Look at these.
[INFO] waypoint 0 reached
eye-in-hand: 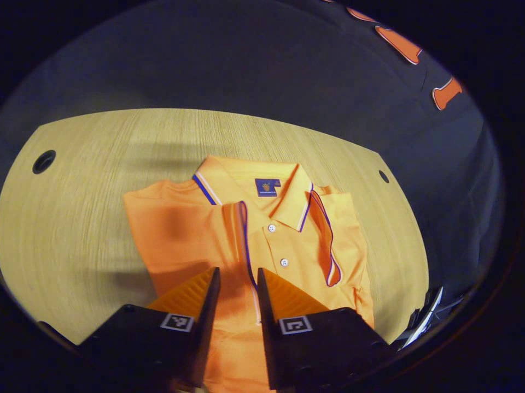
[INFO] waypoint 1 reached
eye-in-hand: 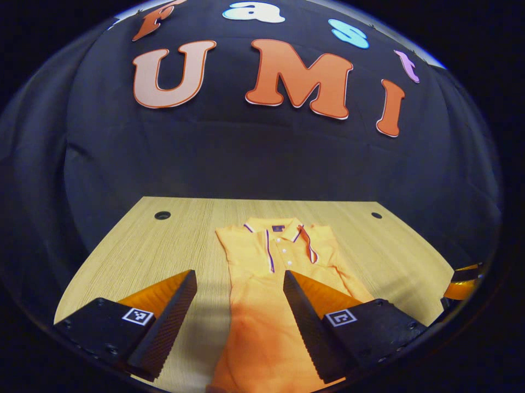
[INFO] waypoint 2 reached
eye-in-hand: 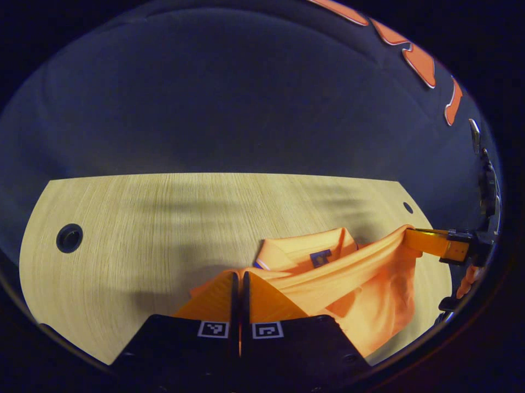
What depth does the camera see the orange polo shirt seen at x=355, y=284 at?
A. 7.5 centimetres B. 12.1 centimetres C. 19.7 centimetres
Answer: C.
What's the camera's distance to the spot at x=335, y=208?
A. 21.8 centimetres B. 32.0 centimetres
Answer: B.
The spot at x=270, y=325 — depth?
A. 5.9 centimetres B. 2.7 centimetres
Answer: A.
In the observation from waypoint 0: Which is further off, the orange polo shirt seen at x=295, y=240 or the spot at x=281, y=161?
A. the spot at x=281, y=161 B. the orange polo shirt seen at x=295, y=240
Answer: A.
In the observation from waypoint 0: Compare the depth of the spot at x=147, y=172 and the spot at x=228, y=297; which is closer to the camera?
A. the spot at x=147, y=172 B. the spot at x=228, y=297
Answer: B.
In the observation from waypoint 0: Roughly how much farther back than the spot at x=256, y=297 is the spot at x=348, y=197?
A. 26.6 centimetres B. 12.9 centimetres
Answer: B.
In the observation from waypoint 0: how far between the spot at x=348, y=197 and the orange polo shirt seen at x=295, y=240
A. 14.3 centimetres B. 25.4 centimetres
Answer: A.
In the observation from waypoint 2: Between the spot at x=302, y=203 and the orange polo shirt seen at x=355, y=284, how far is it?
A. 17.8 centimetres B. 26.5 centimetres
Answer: A.
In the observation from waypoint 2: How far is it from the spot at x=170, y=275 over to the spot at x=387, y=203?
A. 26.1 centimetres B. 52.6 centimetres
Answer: B.
